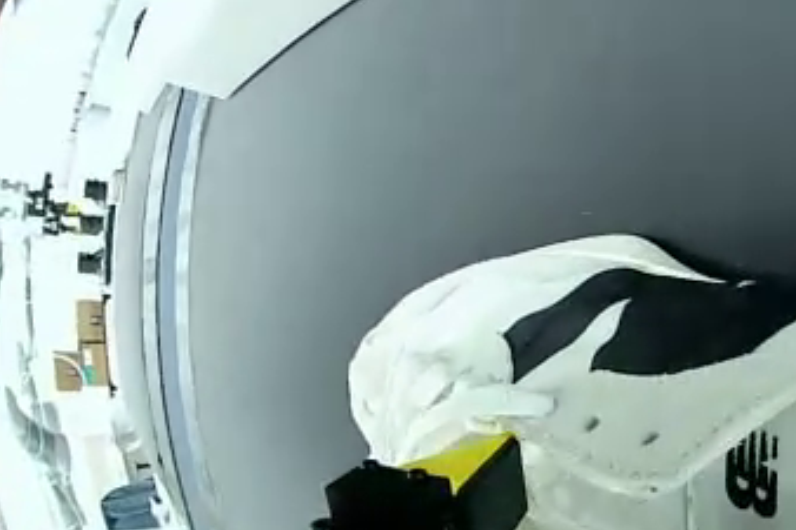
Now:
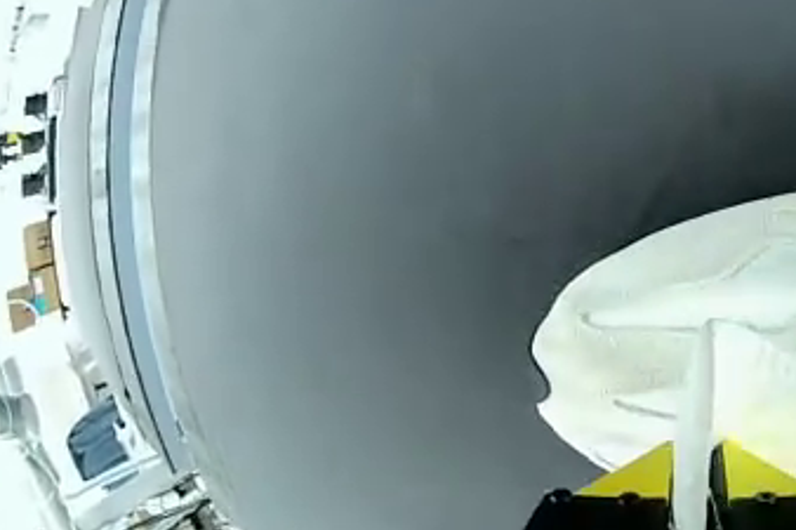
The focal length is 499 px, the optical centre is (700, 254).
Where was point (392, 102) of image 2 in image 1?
[329, 211]
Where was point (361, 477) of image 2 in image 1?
[311, 517]
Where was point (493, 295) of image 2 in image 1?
hidden
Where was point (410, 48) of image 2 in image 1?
[340, 172]
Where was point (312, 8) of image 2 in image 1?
[292, 142]
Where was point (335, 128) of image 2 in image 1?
[300, 231]
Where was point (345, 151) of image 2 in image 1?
[304, 248]
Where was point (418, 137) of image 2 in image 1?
[341, 236]
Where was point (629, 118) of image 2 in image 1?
[446, 211]
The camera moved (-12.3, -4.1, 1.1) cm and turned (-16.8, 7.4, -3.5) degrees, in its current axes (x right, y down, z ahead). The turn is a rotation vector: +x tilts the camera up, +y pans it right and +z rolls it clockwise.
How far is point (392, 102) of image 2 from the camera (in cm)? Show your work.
Match in image 1: (329, 211)
Lens distortion: too large to triangulate
Depth by eye: about 19.4 cm
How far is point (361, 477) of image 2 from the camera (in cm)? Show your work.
Match in image 1: (311, 517)
Lens distortion: too large to triangulate
Depth by eye: about 25.6 cm
